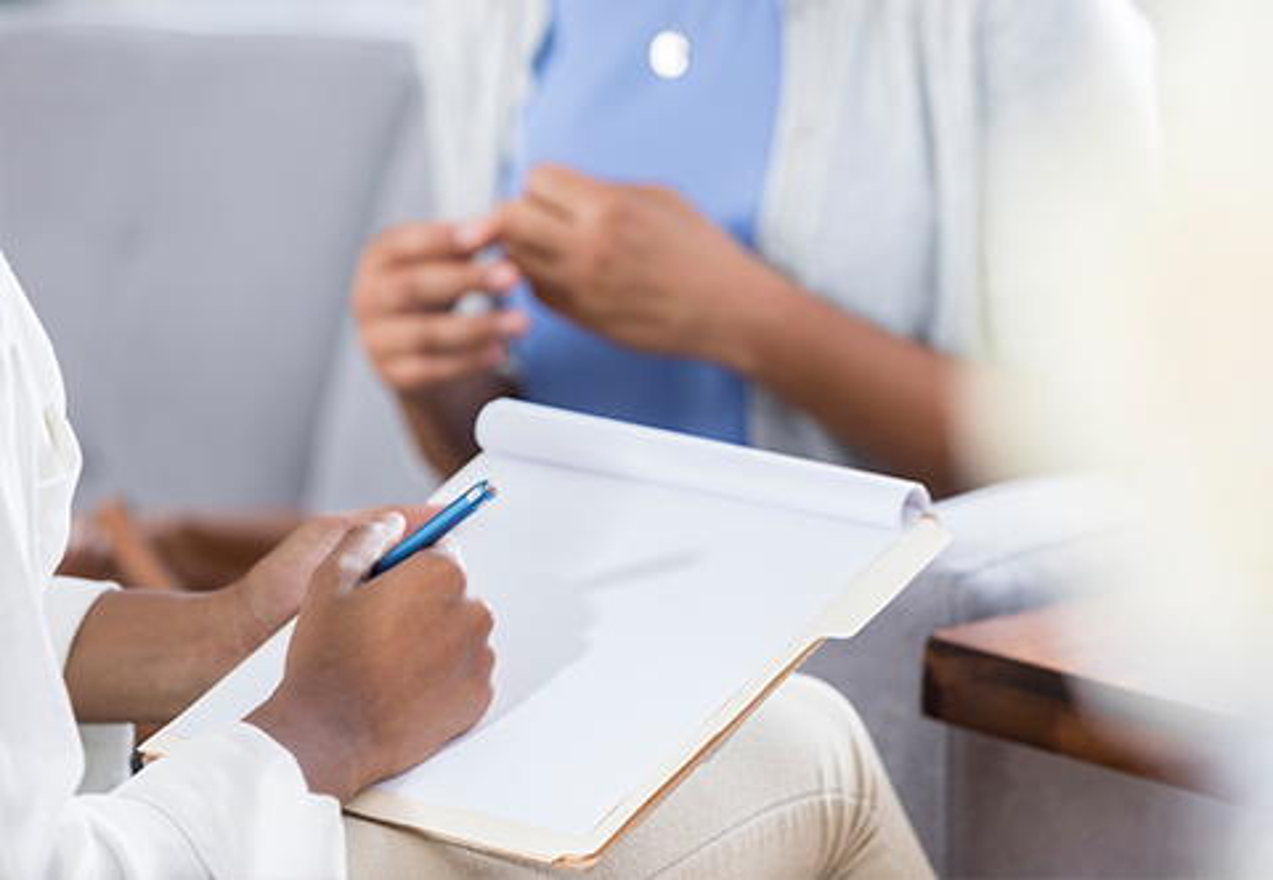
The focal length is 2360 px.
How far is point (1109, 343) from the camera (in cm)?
158.0
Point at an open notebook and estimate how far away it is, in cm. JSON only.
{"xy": [621, 616], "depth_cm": 107.8}
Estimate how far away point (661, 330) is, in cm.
161.6
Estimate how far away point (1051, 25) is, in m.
1.588
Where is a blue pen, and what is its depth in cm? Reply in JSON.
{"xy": [436, 526], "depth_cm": 102.2}
